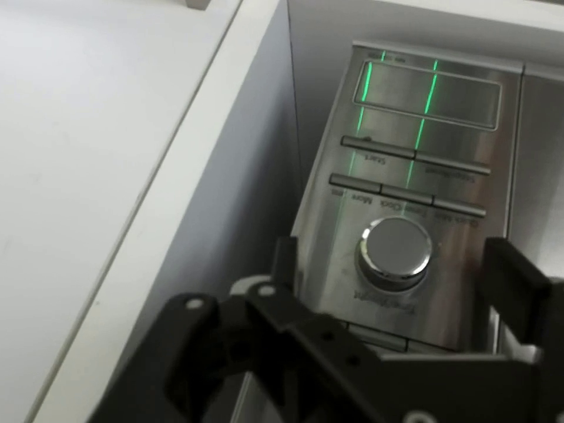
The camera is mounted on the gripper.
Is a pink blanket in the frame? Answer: no
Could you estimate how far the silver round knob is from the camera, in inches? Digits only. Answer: 6.5
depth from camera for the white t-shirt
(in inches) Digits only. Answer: no white t-shirt in view
